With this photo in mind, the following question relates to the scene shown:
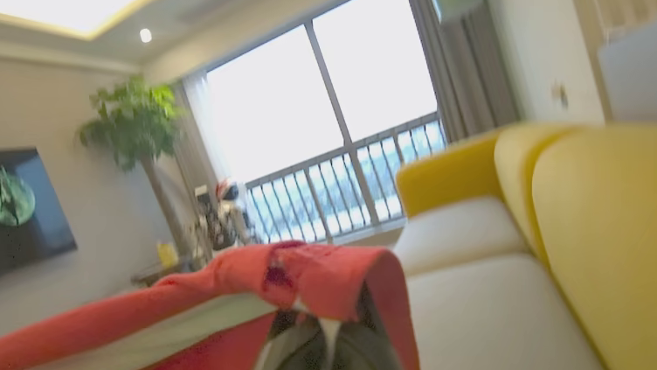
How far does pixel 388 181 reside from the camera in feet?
10.770

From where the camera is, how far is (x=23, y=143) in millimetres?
2499

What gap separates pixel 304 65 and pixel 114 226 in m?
1.805

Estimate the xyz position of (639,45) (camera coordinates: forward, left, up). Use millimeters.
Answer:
(1001, -717, 323)

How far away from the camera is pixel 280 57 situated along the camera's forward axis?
342.5cm

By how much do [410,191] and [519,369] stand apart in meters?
1.628

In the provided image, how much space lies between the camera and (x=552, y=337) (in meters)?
0.841

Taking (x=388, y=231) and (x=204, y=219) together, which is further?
(x=388, y=231)

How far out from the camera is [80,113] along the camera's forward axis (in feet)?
9.618

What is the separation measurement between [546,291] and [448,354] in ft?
1.056

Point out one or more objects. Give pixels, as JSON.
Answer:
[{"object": "window", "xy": [356, 108]}]

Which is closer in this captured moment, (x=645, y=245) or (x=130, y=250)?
(x=645, y=245)

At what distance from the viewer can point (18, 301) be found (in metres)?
2.181

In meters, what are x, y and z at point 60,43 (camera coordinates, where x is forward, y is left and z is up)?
(2.863, 1.800, 0.955)

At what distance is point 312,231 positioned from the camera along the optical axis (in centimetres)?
350.2

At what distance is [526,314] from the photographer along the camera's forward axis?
955mm

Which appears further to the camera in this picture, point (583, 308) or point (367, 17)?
point (367, 17)

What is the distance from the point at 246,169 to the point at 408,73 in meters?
1.517
